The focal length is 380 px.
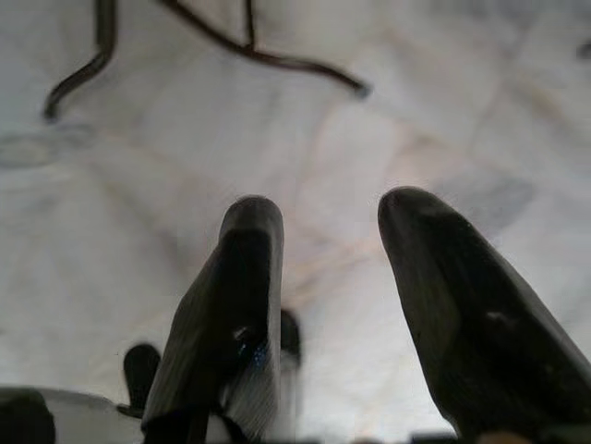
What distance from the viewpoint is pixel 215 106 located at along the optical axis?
2.563 ft

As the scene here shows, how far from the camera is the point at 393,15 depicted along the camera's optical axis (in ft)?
2.581

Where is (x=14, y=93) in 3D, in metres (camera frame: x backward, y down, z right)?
(-0.825, -0.280, -0.626)

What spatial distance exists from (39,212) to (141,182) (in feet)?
0.754

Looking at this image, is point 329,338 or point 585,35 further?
point 585,35

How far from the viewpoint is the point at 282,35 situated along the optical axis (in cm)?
78.4

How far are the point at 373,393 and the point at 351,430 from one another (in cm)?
7.1

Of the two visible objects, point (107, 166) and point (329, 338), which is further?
point (107, 166)

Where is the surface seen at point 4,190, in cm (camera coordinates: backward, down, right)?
(-79.7, -6.4, -62.6)

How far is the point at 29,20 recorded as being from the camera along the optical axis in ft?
2.772

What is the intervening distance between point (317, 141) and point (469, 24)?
43.2cm

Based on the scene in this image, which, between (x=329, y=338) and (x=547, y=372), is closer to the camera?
(x=547, y=372)

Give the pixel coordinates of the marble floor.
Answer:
(276, 110)

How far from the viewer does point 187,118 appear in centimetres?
78.7

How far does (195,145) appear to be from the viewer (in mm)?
774

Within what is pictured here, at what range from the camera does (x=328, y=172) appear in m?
0.690

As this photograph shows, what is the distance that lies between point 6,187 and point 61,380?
1.409ft

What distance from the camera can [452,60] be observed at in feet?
2.526
